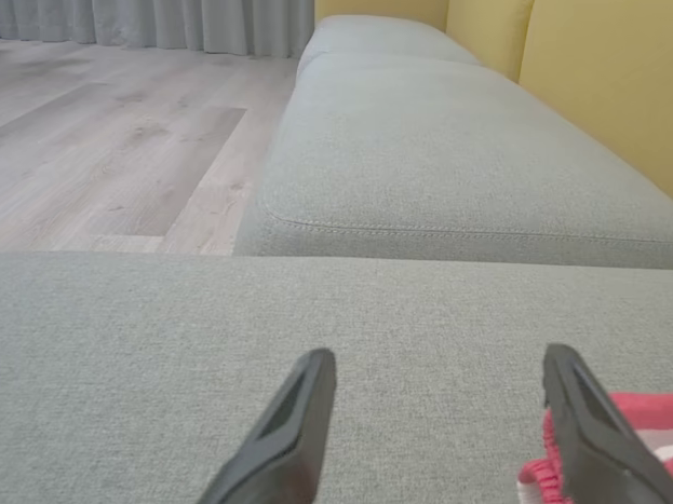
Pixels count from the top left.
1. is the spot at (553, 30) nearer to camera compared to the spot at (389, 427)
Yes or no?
No.
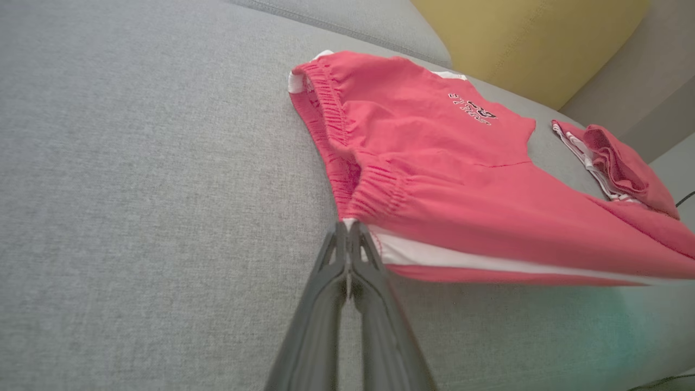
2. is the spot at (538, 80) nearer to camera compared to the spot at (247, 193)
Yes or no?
No.
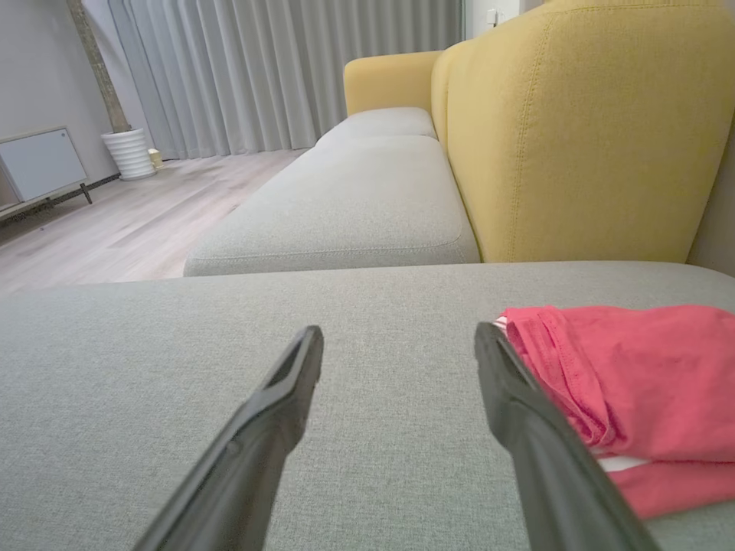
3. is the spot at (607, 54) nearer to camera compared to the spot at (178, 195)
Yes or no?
Yes.
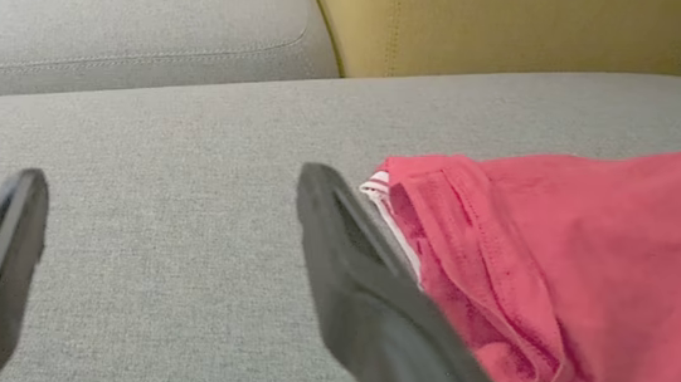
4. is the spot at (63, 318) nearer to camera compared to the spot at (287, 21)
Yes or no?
Yes.
